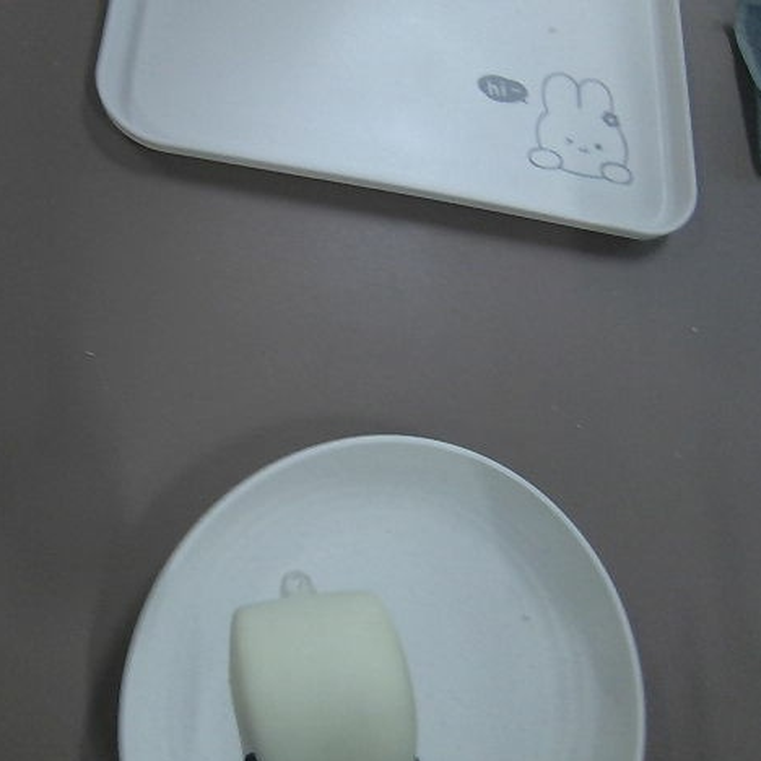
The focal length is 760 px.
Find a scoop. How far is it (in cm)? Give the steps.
Location: (322, 698)
Edges: (231, 689), (407, 671)
Size in the image = √((407 - 231)² + (689 - 671)²) = 177 px
True size ≈ 3.0 cm
Depth = focal length × true size / size in the image = 760 × 3.0 / 177 = 12.9 cm
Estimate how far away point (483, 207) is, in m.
0.37
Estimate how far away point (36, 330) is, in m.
0.31
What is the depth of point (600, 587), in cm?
30.5
